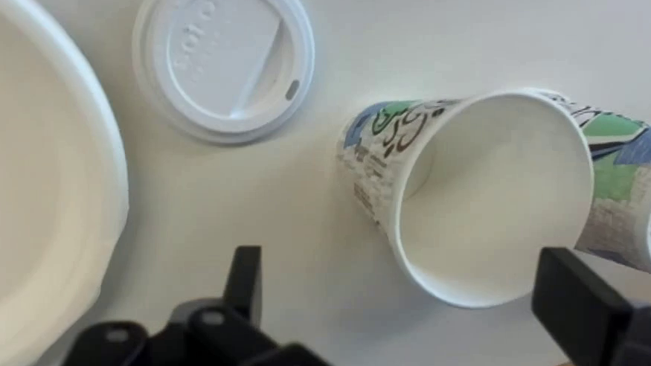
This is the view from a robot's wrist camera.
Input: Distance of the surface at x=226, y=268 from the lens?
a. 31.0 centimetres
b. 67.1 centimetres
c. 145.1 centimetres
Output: a
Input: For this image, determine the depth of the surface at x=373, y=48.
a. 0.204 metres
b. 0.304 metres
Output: b
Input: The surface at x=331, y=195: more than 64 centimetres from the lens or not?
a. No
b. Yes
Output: a
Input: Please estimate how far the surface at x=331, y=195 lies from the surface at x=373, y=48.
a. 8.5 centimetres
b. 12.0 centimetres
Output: a
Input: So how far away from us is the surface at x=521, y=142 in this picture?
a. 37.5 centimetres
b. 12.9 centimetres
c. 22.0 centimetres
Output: c
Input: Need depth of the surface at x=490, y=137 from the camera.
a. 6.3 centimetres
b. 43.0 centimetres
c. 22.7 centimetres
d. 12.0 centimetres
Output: c
